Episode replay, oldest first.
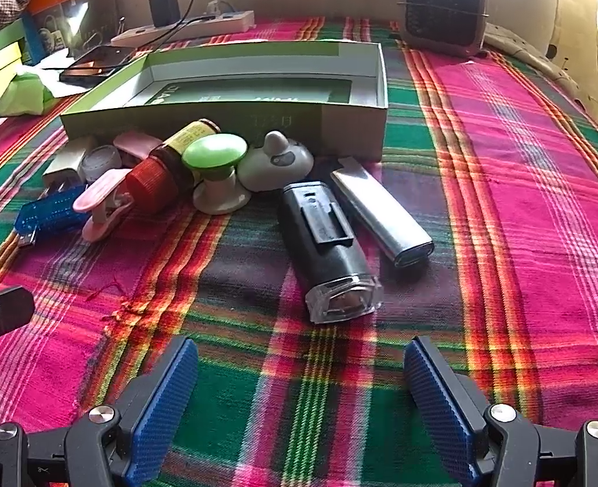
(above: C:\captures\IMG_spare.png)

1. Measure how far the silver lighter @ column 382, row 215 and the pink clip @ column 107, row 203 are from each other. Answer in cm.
15
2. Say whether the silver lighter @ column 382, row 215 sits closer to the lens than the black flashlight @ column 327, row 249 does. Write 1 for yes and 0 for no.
0
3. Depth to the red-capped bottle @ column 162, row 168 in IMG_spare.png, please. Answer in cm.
17
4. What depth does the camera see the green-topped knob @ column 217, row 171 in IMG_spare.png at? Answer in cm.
17
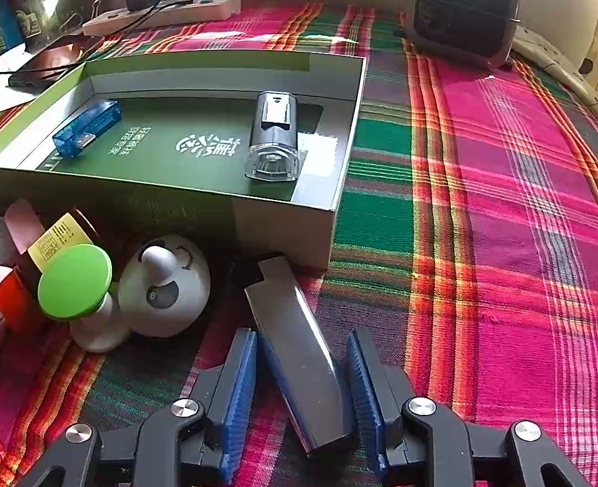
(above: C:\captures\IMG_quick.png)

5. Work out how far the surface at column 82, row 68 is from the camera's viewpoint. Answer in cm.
25
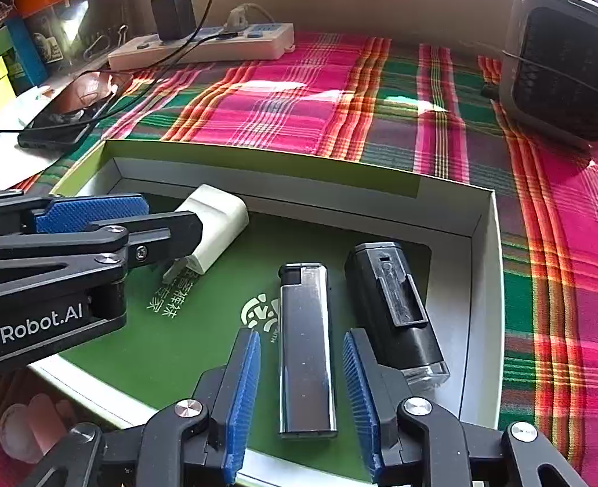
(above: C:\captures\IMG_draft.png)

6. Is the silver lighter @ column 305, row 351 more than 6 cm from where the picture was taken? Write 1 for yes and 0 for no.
1
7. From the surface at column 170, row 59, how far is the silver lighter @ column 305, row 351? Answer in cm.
41
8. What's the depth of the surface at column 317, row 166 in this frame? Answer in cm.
18
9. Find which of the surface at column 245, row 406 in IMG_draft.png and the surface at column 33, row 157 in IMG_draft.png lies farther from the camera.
surface at column 33, row 157 in IMG_draft.png
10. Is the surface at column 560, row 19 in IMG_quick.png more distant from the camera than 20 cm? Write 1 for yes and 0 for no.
1
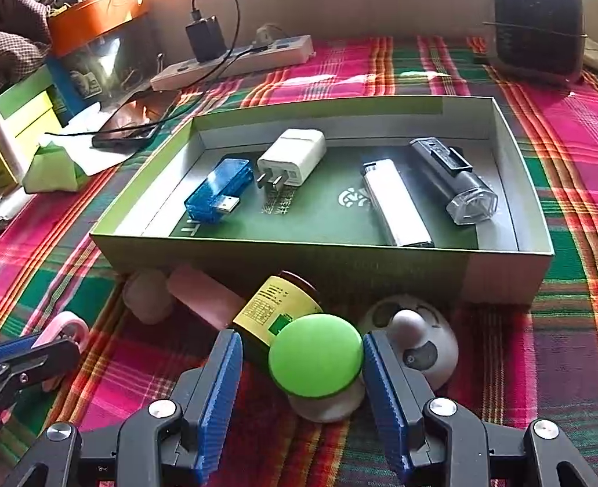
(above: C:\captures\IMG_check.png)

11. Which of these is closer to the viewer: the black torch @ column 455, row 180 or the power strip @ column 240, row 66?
black torch
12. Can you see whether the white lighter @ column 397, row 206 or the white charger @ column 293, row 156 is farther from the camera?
white charger
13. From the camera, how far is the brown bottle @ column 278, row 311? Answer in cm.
14
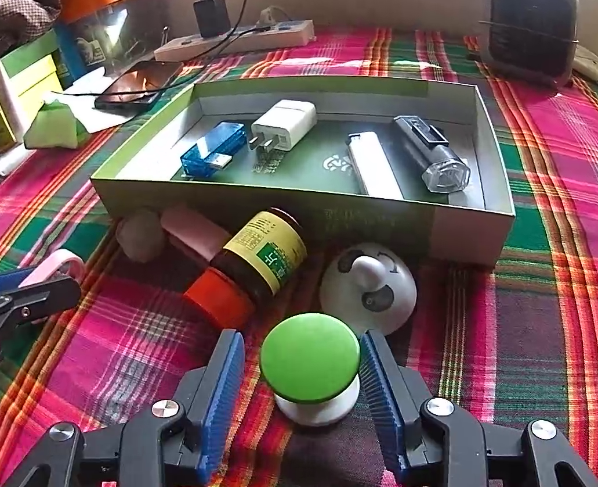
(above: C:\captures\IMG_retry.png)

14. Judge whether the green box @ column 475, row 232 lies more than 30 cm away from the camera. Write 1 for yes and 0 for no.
0
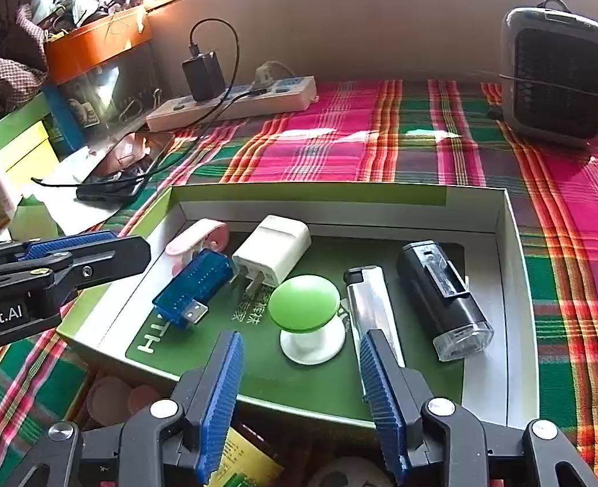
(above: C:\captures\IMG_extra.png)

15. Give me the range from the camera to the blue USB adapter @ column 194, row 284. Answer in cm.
21
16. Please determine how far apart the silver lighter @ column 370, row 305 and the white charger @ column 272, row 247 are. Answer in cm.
7
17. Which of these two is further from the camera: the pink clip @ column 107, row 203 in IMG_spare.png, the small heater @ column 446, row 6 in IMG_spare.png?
small heater
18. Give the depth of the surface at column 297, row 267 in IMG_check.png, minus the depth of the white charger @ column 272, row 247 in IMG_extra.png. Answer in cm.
-5
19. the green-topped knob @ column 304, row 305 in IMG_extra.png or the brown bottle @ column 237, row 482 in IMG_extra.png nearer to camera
brown bottle
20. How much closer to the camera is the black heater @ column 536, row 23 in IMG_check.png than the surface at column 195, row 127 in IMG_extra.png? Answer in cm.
21
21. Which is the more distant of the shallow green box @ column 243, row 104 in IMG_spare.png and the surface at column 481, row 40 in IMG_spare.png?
surface at column 481, row 40 in IMG_spare.png
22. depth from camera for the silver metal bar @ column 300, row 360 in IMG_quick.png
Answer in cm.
11
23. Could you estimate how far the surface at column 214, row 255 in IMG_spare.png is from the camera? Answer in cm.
16
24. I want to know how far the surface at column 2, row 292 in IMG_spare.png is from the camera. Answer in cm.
12
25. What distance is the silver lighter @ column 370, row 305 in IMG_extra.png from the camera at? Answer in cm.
18
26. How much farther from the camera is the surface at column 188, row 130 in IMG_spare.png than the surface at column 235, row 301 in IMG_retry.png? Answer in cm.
5
